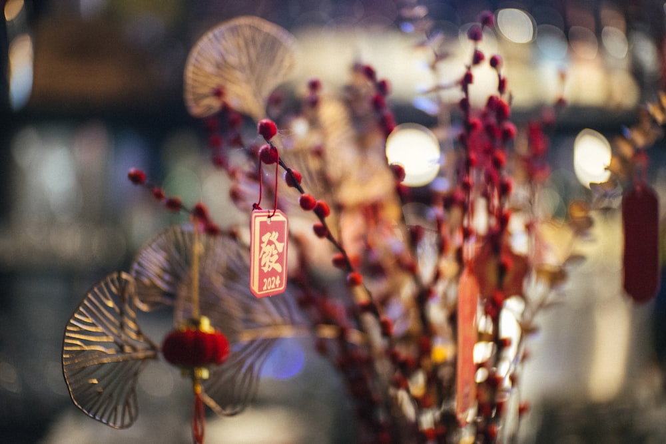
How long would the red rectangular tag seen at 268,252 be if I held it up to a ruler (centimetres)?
Roughly 5.7cm
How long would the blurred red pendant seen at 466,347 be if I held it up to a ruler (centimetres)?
Roughly 11.6cm
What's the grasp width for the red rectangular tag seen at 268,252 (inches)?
Roughly 1.0in
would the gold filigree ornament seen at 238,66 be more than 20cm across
No
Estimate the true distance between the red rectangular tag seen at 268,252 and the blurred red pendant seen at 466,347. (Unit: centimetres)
Roughly 16.6cm
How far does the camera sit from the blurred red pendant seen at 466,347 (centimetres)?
Roughly 69.3cm
